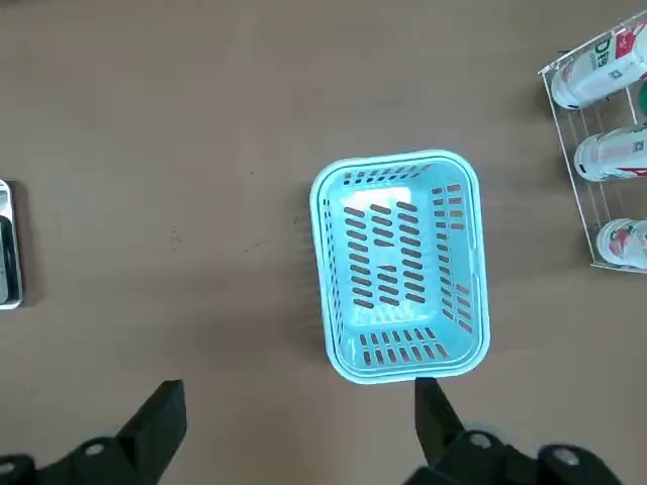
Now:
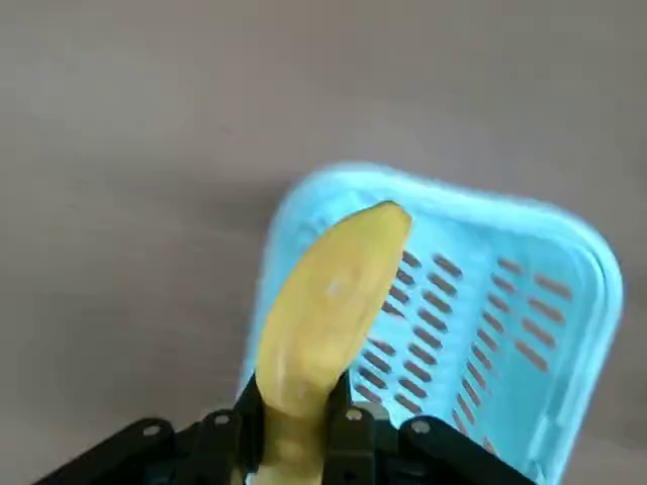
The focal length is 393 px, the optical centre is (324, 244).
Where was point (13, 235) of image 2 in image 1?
[141, 281]
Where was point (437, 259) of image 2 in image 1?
[399, 204]
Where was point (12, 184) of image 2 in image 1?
[132, 249]
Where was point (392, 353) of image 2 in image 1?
[394, 269]
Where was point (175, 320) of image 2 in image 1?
[257, 298]
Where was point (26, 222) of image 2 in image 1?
[147, 270]
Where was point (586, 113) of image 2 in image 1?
[451, 95]
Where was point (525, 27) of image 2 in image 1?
[400, 61]
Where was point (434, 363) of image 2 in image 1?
[421, 267]
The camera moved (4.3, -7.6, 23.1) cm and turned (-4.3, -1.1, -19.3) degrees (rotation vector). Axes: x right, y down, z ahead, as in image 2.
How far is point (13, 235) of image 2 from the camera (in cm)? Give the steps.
Match in image 1: (141, 281)
Lens distortion: small
Without the rotation = (141, 281) rotated by (4.3, 1.1, 19.3) degrees = (153, 191)
Parallax in x = 153 - 13 = 140 px
Pixels from centre = 153 - 324 = -171 px
Depth = (focal length * move right - pixels from centre * move ahead) / parallax = (393 * 4.3 - (-171) * 23.1) / 140 = (1689.9 - (-3950.1)) / 140 = 5640 / 140 = 40.3 cm
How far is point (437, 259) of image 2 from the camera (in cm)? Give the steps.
Match in image 1: (399, 204)
Lens distortion: small
Without the rotation = (399, 204) rotated by (4.3, 1.1, 19.3) degrees = (421, 203)
Parallax in y = 203 - 259 = -56 px
Pixels from centre = 203 - 244 = -41 px
Depth = (focal length * move down - pixels from centre * move ahead) / parallax = (393 * (-7.6) - (-41) * 23.1) / (-56) = (-2986.8 - (-947.1)) / (-56) = -2039.7 / (-56) = 36.4 cm
